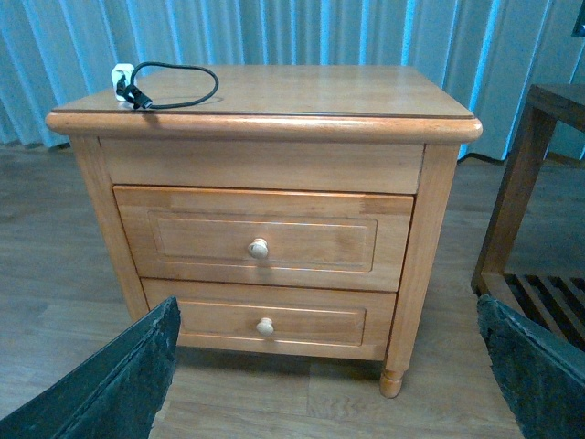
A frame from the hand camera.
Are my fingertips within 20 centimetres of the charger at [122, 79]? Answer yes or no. no
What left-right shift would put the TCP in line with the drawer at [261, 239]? 5.0 centimetres to the left
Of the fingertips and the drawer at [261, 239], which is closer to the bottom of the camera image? the fingertips
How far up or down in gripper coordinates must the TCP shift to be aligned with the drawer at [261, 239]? 18.7 centimetres down
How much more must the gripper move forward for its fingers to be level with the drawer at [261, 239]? 32.8 centimetres
